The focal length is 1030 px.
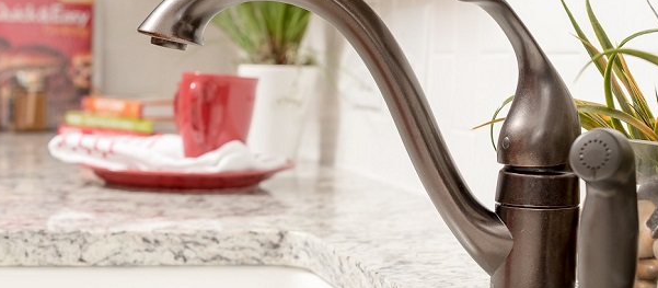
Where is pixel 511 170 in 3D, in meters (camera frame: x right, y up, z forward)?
(0.13, -0.02, 0.71)

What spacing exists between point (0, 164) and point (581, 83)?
98 cm

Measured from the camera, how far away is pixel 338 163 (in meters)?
1.76

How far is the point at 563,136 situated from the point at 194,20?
258 millimetres

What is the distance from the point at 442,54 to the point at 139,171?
1.39 feet

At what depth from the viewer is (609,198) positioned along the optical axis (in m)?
0.58

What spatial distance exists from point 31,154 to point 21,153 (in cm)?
2

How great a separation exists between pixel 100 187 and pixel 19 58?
962 millimetres

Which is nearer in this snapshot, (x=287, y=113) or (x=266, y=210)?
(x=266, y=210)

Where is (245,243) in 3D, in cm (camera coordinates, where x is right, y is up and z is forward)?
(-8, -10, 104)

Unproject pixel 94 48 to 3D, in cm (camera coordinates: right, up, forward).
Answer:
(-52, 21, 230)

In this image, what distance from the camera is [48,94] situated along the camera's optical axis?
7.35ft

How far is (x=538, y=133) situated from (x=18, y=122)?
1.71m

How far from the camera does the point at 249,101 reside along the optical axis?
1470 mm

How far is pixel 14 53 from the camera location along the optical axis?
2222mm

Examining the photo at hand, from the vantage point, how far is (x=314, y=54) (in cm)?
184

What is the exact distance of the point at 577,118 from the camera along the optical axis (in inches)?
27.4

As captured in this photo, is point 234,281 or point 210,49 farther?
point 210,49

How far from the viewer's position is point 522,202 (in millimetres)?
699

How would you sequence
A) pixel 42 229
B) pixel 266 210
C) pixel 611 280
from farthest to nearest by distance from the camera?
pixel 266 210, pixel 42 229, pixel 611 280

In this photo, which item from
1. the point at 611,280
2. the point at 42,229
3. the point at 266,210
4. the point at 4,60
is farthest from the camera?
the point at 4,60

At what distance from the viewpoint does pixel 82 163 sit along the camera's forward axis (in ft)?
4.49

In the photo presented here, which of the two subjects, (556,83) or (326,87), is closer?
(556,83)
